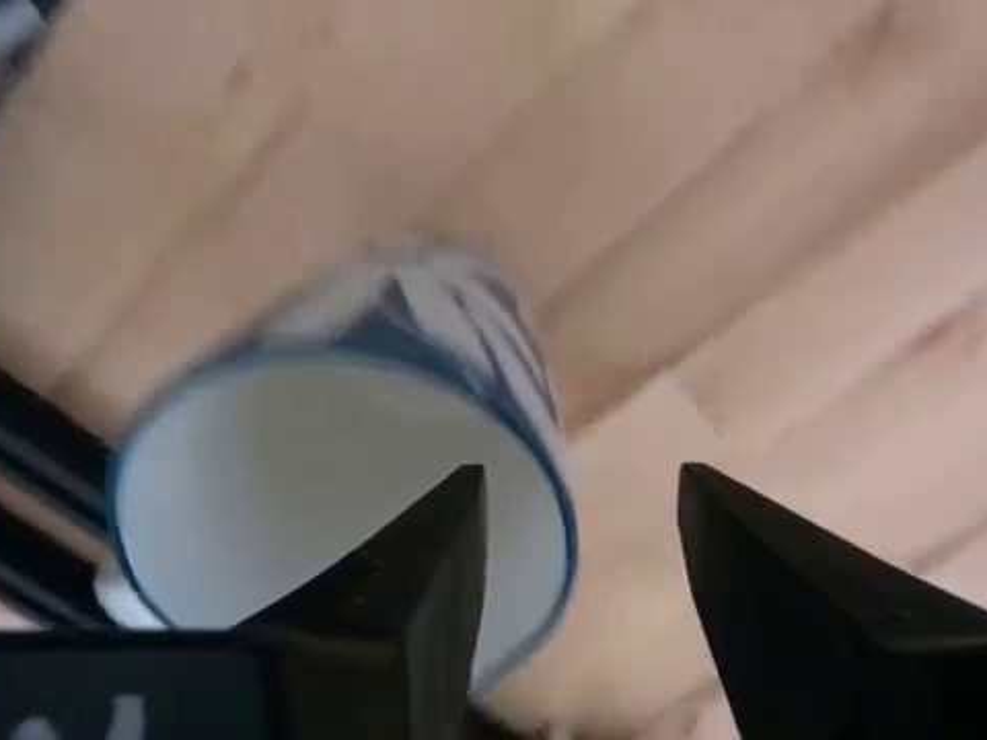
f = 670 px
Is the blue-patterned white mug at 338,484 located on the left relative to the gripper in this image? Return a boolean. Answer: true
